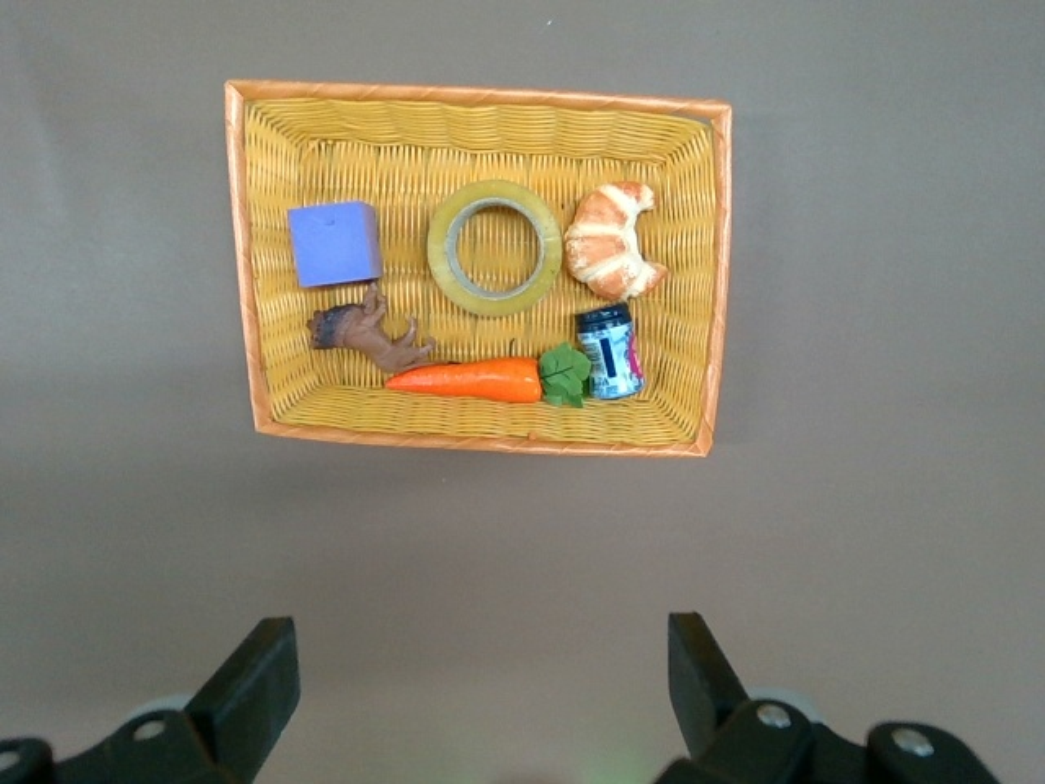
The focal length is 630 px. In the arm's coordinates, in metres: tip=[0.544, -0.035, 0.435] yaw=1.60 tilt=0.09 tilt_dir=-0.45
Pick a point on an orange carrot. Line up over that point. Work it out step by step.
Orange carrot: at (510, 379)
Going straight down, the gripper lands at: (528, 371)
Offset right in the picture ≈ -0.017 m
Offset up in the picture ≈ -0.007 m
Picture right, in the arm's axes = (cos(yaw), sin(yaw)) = (cos(1.60), sin(1.60)) = (-0.029, 1.000)
Picture up, in the arm's axes = (-sin(yaw), cos(yaw)) = (-1.000, -0.029)
Move = offset right * picture right + offset up * picture up = -0.017 * (-0.029, 1.000) + (-0.007) * (-1.000, -0.029) = (0.007, -0.017) m
New position = tip + move = (0.544, -0.035) + (0.007, -0.017) = (0.551, -0.052) m
Length of the move = sqrt(0.007^2 + (-0.017)^2) = 0.018 m
Lined up before moving (within 0.02 m)? 0.018 < 0.02, so yes
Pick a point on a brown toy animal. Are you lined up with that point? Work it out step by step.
Brown toy animal: at (346, 325)
Going straight down, the gripper lands at: (528, 371)
Offset right in the picture ≈ -0.159 m
Offset up in the picture ≈ 0.043 m
Picture right, in the arm's axes = (cos(yaw), sin(yaw)) = (cos(1.60), sin(1.60)) = (-0.029, 1.000)
Picture up, in the arm's axes = (-sin(yaw), cos(yaw)) = (-1.000, -0.029)
Move = offset right * picture right + offset up * picture up = -0.159 * (-0.029, 1.000) + 0.043 * (-1.000, -0.029) = (-0.038, -0.160) m
New position = tip + move = (0.544, -0.035) + (-0.038, -0.160) = (0.506, -0.195) m
Length of the move = sqrt((-0.038)^2 + (-0.160)^2) = 0.164 m
Lined up (within 0.02 m)? 0.164 >= 0.02, so no
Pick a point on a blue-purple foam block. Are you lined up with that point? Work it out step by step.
Blue-purple foam block: at (332, 236)
Going straight down, the gripper lands at: (528, 371)
Offset right in the picture ≈ -0.157 m
Offset up in the picture ≈ 0.119 m
Picture right, in the arm's axes = (cos(yaw), sin(yaw)) = (cos(1.60), sin(1.60)) = (-0.029, 1.000)
Picture up, in the arm's axes = (-sin(yaw), cos(yaw)) = (-1.000, -0.029)
Move = offset right * picture right + offset up * picture up = -0.157 * (-0.029, 1.000) + 0.119 * (-1.000, -0.029) = (-0.114, -0.160) m
New position = tip + move = (0.544, -0.035) + (-0.114, -0.160) = (0.430, -0.195) m
Length of the move = sqrt((-0.114)^2 + (-0.160)^2) = 0.196 m
Lined up (within 0.02 m)? 0.196 >= 0.02, so no
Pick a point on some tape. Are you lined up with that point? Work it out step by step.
Tape: at (484, 195)
Going straight down, the gripper lands at: (528, 371)
Offset right in the picture ≈ -0.036 m
Offset up in the picture ≈ 0.150 m
Picture right, in the arm's axes = (cos(yaw), sin(yaw)) = (cos(1.60), sin(1.60)) = (-0.029, 1.000)
Picture up, in the arm's axes = (-sin(yaw), cos(yaw)) = (-1.000, -0.029)
Move = offset right * picture right + offset up * picture up = -0.036 * (-0.029, 1.000) + 0.150 * (-1.000, -0.029) = (-0.149, -0.040) m
New position = tip + move = (0.544, -0.035) + (-0.149, -0.040) = (0.395, -0.075) m
Length of the move = sqrt((-0.149)^2 + (-0.040)^2) = 0.154 m
Lined up (within 0.02 m)? 0.154 >= 0.02, so no
